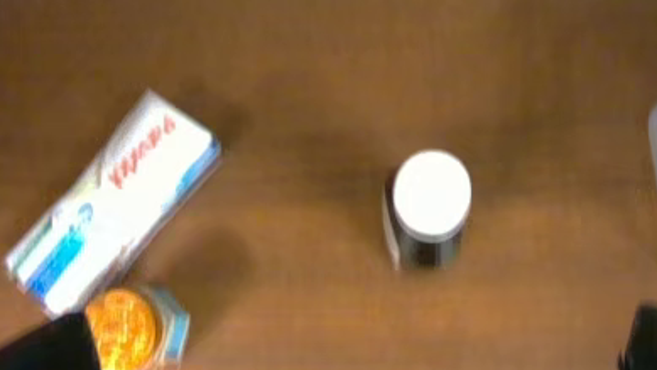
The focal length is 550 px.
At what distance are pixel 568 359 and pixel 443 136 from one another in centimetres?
14.4

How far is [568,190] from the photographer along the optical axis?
0.319m

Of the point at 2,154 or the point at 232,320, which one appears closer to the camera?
the point at 232,320

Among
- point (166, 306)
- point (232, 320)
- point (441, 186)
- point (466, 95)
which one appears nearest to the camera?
point (441, 186)

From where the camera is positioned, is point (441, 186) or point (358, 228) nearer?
point (441, 186)

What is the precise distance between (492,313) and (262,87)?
19.6cm

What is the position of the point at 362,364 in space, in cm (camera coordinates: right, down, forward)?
(1.9, 9.7, 30.7)

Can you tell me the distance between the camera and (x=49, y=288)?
0.983 feet

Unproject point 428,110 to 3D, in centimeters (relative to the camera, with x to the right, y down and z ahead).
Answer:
(6.3, -4.7, 33.9)

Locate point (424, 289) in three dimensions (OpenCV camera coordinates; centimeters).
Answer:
(5.5, 5.9, 31.3)

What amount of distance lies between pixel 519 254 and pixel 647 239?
0.249ft

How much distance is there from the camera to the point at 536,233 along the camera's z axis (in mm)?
315

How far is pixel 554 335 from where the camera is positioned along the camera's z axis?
301mm

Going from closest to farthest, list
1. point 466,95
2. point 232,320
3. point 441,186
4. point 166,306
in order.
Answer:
point 441,186
point 166,306
point 232,320
point 466,95

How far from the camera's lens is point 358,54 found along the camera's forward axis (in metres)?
0.354

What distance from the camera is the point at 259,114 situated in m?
0.349

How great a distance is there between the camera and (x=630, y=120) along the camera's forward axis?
0.326 m

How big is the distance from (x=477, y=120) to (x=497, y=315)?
0.116 m

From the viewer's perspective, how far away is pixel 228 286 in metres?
0.324

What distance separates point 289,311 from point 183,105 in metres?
0.146

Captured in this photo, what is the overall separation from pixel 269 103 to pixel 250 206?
67mm

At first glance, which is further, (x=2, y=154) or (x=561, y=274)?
(x=2, y=154)

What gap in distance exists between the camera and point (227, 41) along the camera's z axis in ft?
1.195
